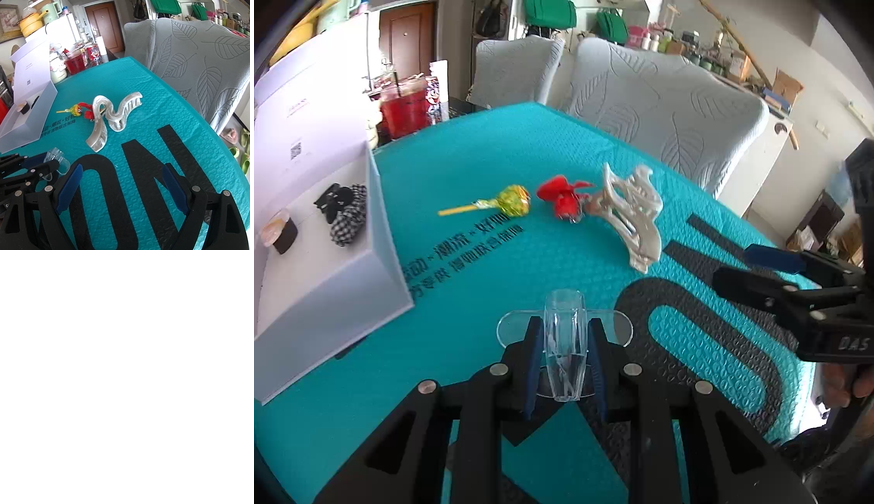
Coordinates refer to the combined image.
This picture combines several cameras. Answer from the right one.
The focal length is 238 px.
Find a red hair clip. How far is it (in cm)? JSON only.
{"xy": [564, 198], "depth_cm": 19.4}
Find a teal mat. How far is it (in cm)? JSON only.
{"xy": [494, 128], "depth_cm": 30.6}
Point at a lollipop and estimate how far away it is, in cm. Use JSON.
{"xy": [510, 202], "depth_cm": 18.3}
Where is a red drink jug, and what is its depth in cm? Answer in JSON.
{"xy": [404, 108], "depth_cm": 26.4}
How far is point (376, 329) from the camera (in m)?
0.12
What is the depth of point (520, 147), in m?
0.28
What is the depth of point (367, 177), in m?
0.13
